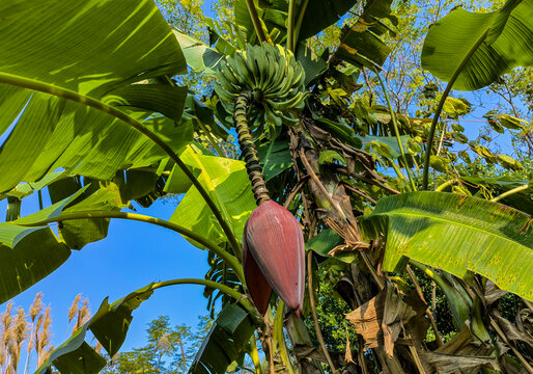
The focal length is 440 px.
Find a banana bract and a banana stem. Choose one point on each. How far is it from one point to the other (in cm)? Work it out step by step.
Banana bract: at (274, 257), depth ≈ 105.7 cm
Banana stem: at (249, 147), depth ≈ 117.1 cm
Gap across the image ≈ 28.5 cm
Depth gap = 117.1 - 105.7 = 11.4 cm
Distance = sqrt(gap across the image^2 + depth gap^2) = sqrt(28.5^2 + 11.4^2) = 30.7 cm
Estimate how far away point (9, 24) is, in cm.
158.5
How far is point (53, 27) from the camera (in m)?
1.672
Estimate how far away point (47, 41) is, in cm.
169.7
